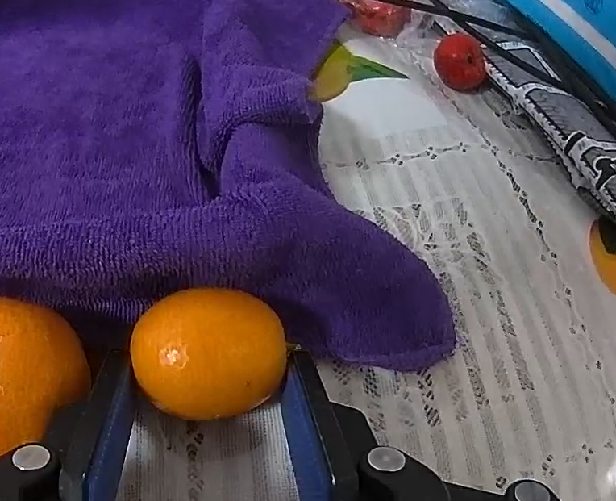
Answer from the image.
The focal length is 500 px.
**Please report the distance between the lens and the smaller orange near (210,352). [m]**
About 0.103 metres.

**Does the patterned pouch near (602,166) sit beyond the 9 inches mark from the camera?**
nope

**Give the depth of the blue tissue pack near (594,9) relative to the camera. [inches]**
The depth is 7.8 inches.

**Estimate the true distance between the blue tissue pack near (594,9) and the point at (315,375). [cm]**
They're about 22.3 centimetres apart.

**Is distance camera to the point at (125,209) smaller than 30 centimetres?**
yep

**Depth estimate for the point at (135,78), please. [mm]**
The depth is 200 millimetres.

